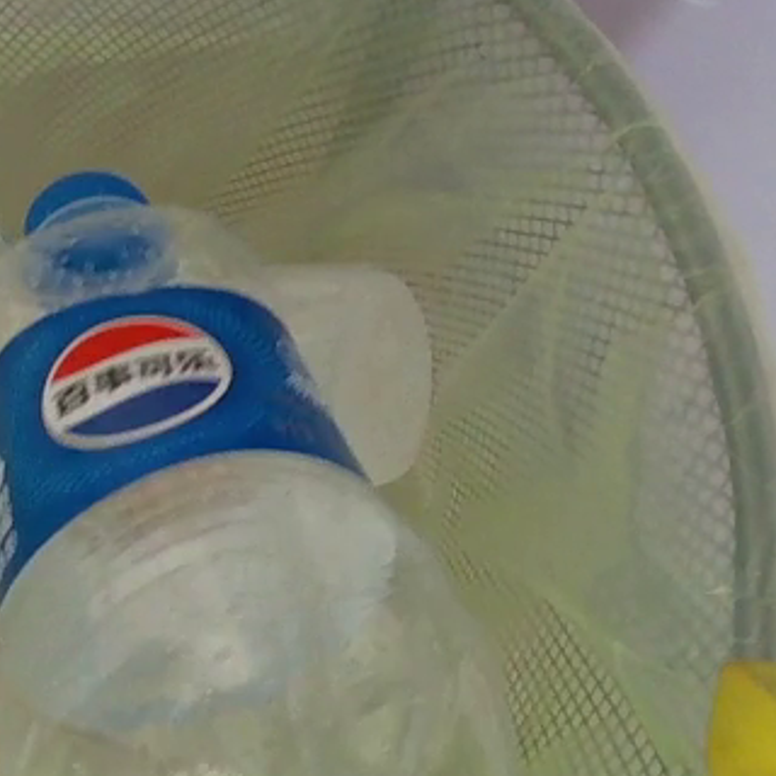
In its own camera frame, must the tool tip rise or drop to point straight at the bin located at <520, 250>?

up

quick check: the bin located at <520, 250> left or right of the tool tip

right

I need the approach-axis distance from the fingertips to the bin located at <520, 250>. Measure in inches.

4.0

